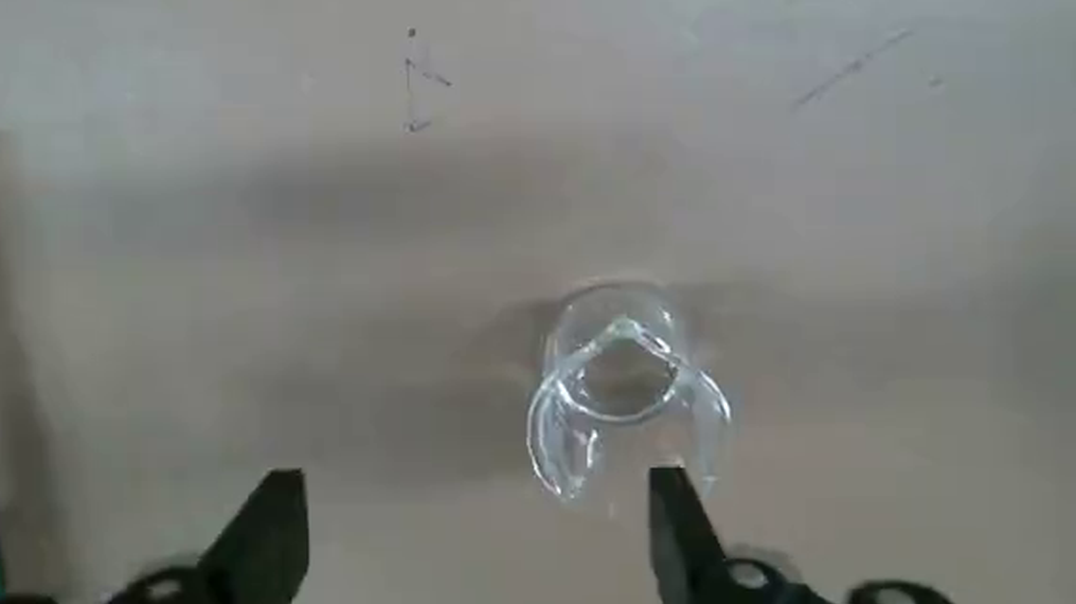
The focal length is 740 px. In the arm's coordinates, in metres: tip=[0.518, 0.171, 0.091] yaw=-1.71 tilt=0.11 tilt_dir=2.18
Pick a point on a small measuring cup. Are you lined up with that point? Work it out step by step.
Small measuring cup: pixel (624, 394)
Where the gripper would land: (519, 347)
Gap right in the image ≈ 0.034 m
Gap up in the image ≈ -0.016 m
Image right, in the arm's axes = (cos(yaw), sin(yaw)) = (cos(-1.71), sin(-1.71)) = (-0.139, -0.990)
Image up, in the arm's axes = (-sin(yaw), cos(yaw)) = (0.990, -0.139)
Move = gap right × image right + gap up × image up = 0.034 × (-0.139, -0.990) + (-0.016) × (0.990, -0.139) = (-0.021, -0.031) m
Goal = tip + move = (0.518, 0.171) + (-0.021, -0.031) = (0.497, 0.140) m
Length of the move = √((-0.021)² + (-0.031)²) = 0.037 m
Lined up (within 0.02 m)? 0.037 ≥ 0.02, so no
